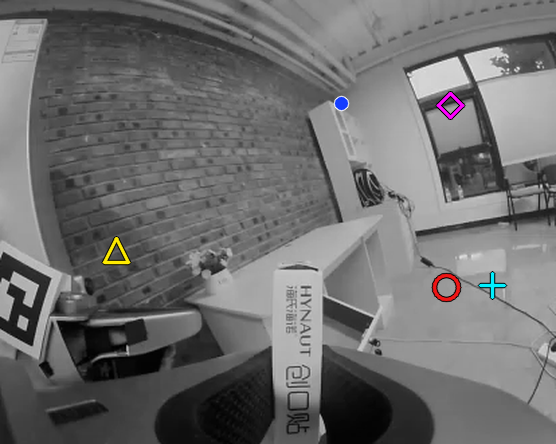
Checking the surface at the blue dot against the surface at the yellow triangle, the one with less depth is the surface at the yellow triangle.
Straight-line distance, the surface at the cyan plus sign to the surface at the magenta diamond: 2.7 m.
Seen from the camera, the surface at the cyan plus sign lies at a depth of 1.0 m.
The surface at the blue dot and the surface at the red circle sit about 3.0 m from each other.
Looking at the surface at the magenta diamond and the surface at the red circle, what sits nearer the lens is the surface at the red circle.
